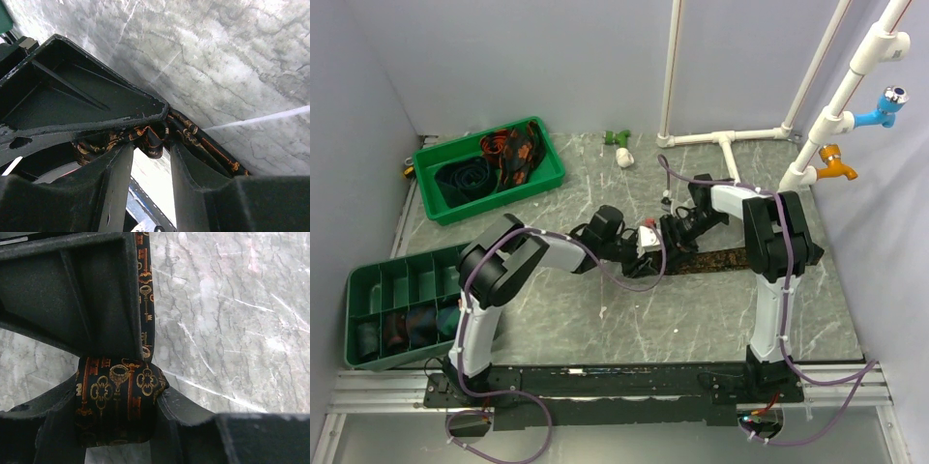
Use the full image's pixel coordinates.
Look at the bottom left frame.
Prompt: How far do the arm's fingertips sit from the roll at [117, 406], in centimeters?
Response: My estimate: 7cm.

